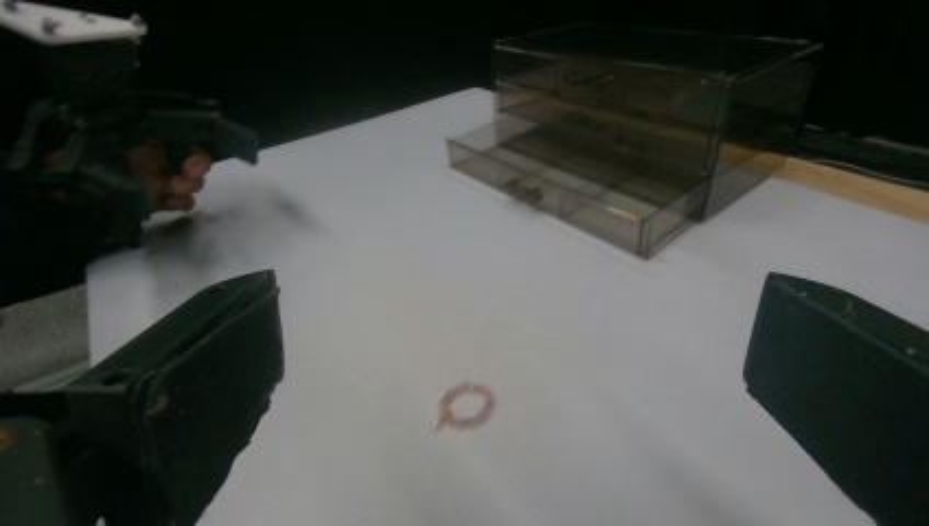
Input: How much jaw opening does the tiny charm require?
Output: Around 27 millimeters.
